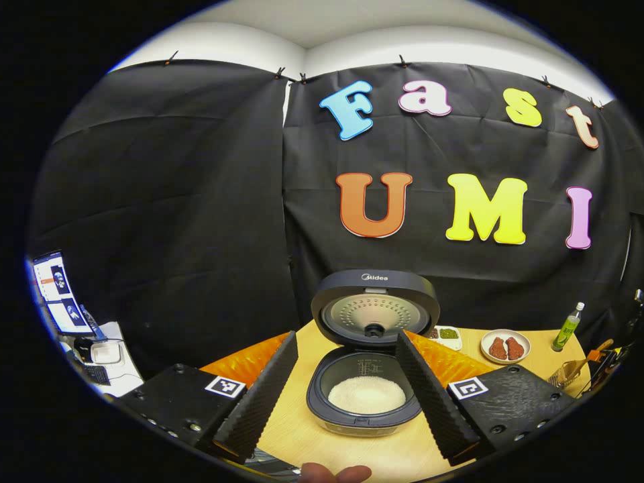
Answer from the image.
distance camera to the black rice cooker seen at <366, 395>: 33.1 centimetres
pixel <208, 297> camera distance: 76.2 centimetres
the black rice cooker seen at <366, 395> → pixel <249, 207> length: 83.9 centimetres
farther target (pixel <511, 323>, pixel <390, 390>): pixel <511, 323>
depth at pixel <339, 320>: 38.6 centimetres
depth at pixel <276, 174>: 91.9 centimetres
